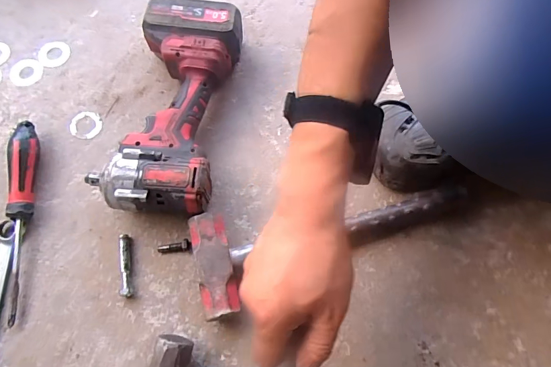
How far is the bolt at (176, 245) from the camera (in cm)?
43.8
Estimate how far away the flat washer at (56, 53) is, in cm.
53.5
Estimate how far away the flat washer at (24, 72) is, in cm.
51.7
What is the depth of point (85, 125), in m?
0.494
